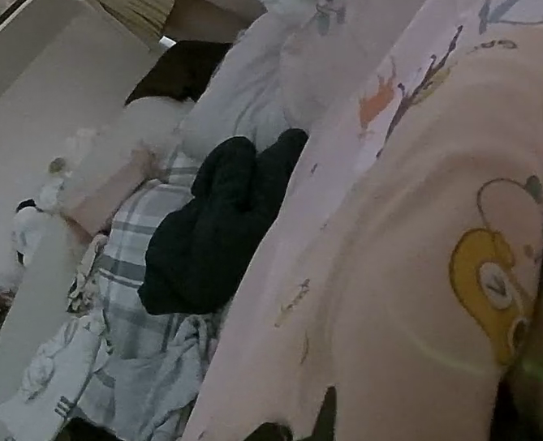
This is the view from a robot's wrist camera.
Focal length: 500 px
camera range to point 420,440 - 0.082 meters.
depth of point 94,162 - 1.220 meters.
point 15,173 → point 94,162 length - 0.409 meters.
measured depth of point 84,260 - 0.993 meters.
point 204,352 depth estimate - 0.615 meters.
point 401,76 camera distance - 0.363 meters.
